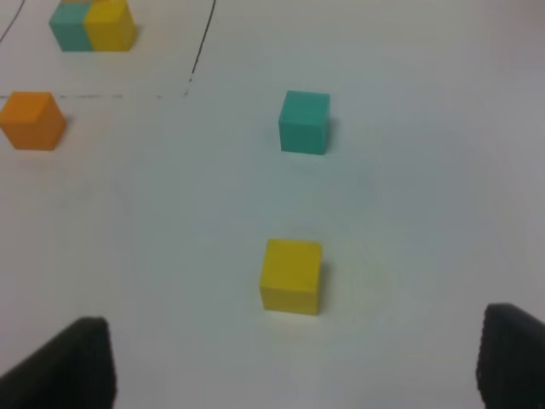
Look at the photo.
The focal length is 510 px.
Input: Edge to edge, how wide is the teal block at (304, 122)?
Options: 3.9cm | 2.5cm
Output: 3.9cm
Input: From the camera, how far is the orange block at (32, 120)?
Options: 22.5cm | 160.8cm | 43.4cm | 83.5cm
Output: 43.4cm
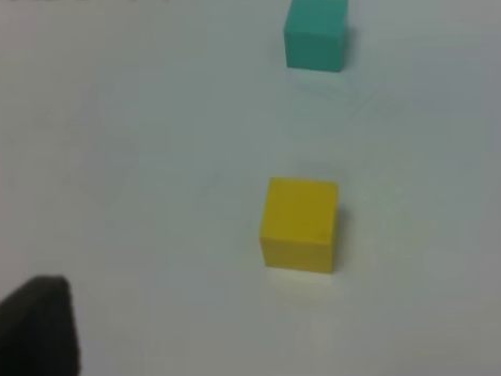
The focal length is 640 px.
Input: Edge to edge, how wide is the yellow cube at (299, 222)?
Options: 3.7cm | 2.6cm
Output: 3.7cm
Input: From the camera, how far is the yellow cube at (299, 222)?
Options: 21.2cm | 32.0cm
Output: 32.0cm
